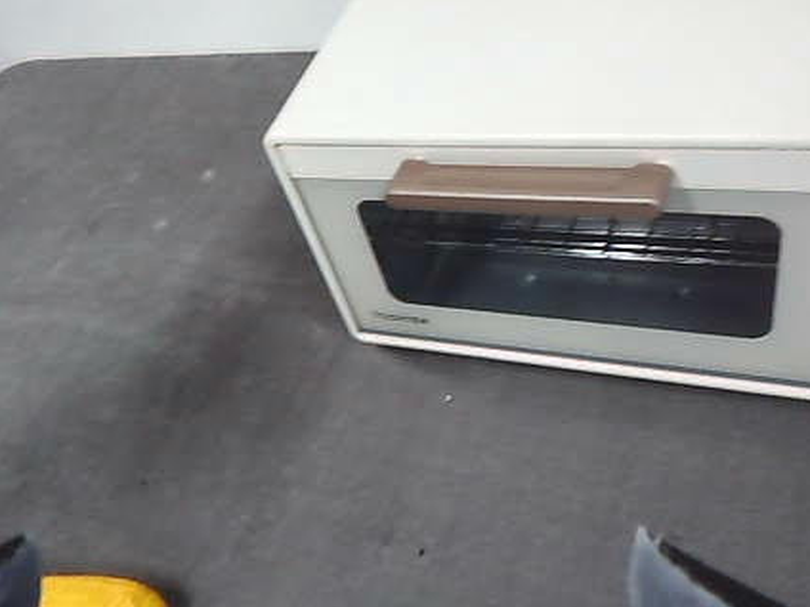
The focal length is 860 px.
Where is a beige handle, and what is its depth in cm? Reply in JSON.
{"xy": [436, 188], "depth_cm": 41.8}
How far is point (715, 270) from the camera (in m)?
0.429
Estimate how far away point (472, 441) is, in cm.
54.9
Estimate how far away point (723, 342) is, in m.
0.468
